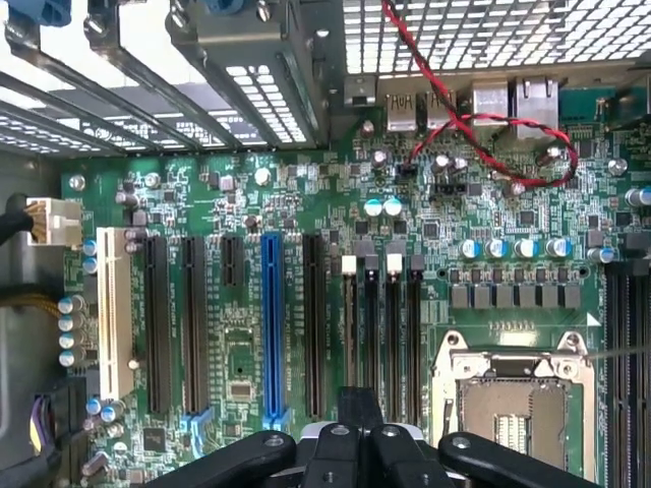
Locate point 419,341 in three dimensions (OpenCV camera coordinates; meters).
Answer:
(0.046, 0.045, 0.194)

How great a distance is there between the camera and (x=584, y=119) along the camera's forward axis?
0.617 ft

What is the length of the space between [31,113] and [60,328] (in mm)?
113

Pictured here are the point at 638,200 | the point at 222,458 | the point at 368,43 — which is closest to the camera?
the point at 222,458

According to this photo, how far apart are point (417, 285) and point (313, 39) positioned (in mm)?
117

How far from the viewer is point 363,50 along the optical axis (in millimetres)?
144

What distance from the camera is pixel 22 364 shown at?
0.640 feet

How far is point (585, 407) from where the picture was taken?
0.192 metres

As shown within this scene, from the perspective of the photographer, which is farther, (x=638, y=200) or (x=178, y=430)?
(x=178, y=430)

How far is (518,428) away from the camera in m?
0.194

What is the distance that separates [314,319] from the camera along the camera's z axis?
196 millimetres

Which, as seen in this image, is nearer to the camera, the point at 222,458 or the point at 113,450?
the point at 222,458

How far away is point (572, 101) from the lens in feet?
0.594

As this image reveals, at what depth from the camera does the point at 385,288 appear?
198 millimetres

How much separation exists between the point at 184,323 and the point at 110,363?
4.0 centimetres

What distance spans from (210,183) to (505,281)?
155mm

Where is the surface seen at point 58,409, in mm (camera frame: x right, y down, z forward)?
(-131, 79, 195)

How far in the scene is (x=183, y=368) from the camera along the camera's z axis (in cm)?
20.9

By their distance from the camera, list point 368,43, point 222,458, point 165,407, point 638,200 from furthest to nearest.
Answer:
point 165,407
point 638,200
point 368,43
point 222,458

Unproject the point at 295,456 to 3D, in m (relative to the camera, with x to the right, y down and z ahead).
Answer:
(-0.007, 0.049, 0.093)

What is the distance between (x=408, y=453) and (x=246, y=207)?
0.147 meters

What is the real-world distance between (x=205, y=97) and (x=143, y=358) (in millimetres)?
139

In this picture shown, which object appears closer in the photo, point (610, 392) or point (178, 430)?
point (610, 392)
